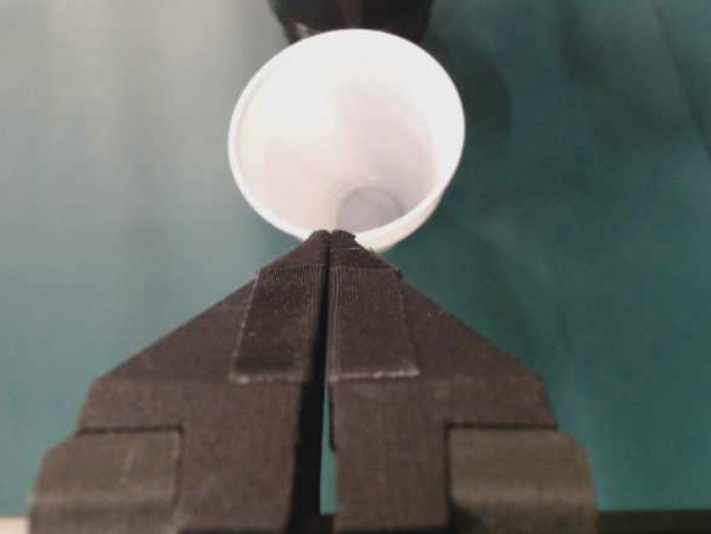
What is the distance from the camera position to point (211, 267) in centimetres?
32.8

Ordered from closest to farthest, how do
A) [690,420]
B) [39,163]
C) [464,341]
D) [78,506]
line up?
[78,506] < [464,341] < [690,420] < [39,163]

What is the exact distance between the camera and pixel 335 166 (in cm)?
32.3

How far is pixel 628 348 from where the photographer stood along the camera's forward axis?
0.305 m

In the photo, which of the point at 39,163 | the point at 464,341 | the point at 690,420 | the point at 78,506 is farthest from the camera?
the point at 39,163

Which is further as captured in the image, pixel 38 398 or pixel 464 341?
pixel 38 398

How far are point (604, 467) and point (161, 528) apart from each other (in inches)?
9.70

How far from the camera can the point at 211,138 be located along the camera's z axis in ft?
1.138

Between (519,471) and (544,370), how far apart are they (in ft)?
0.756

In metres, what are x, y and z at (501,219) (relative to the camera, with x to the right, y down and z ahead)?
(0.060, -0.020, 0.326)

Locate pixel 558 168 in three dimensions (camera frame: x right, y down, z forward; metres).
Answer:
(0.085, -0.041, 0.331)

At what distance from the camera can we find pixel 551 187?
0.329 meters

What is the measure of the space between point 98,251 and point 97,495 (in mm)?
270

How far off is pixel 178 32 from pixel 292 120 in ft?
0.343

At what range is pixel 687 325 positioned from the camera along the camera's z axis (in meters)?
0.307

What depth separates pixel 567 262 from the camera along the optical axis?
1.044ft

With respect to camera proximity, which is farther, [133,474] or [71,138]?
[71,138]

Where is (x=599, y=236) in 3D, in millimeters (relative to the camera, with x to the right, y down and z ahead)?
(98, -12, 320)

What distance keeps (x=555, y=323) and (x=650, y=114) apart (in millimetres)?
101

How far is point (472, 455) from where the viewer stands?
0.275 feet

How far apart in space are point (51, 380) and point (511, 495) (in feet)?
0.905

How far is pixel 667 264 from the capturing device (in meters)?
0.315

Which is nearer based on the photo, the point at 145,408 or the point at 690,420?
the point at 145,408
